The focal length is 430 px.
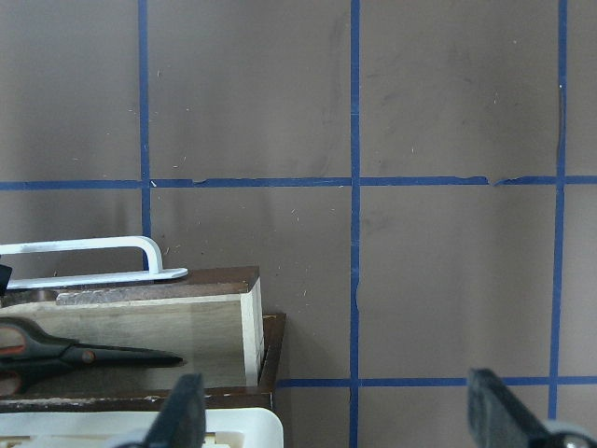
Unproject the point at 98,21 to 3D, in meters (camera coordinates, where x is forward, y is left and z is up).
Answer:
(0.495, 0.231, 0.233)

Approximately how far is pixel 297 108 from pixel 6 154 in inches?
13.62

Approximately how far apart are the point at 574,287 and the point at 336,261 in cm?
28.6

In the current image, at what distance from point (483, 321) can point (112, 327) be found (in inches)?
16.15

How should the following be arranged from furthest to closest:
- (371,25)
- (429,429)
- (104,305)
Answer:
(429,429)
(371,25)
(104,305)

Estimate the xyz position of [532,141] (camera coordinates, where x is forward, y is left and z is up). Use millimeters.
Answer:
(503, -270, 98)

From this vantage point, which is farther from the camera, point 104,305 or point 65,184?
point 65,184

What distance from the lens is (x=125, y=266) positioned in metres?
0.516

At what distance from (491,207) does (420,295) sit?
5.21 inches

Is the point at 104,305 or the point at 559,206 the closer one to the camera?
the point at 104,305

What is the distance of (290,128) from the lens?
0.503 m

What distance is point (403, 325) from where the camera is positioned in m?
0.519

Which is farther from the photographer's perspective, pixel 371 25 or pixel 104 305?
pixel 371 25

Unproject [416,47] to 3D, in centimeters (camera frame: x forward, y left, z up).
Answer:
(49.6, -13.4, 20.4)

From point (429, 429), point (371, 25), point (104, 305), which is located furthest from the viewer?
point (429, 429)

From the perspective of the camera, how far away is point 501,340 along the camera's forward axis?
1.706ft

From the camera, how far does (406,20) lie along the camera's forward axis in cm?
49.4

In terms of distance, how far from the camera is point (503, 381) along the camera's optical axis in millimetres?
524

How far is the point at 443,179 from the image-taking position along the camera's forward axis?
0.506 meters

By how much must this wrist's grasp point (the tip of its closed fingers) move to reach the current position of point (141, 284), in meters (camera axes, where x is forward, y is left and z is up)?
(0.238, 0.158, 0.004)

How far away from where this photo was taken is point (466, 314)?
51.8cm

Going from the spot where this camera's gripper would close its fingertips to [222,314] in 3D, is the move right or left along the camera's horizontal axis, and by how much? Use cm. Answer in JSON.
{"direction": "left", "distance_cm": 8.1}

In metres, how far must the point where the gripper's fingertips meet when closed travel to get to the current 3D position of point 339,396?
0.396

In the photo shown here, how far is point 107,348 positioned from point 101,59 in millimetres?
328

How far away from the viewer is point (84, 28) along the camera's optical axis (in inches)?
19.51

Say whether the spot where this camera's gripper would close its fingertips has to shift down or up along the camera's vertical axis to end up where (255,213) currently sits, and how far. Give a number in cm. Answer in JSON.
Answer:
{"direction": "up", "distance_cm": 7.2}

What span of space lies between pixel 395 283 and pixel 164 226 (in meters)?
0.281
